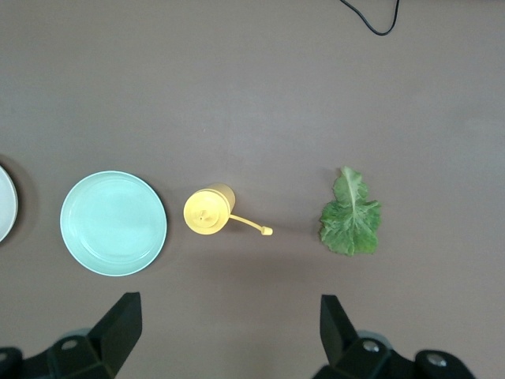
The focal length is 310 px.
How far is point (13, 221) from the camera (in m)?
0.570
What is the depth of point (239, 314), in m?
0.605
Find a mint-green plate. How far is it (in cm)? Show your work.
Pixel: (113, 220)
Edges: (60, 223), (166, 223)
Size in the image = 166 − 60 = 106 px
Real size ≈ 19.8 cm
Distance from the camera = focal length × real size / size in the image = 310 × 19.8 / 106 = 57.9 cm
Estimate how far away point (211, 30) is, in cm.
55.9
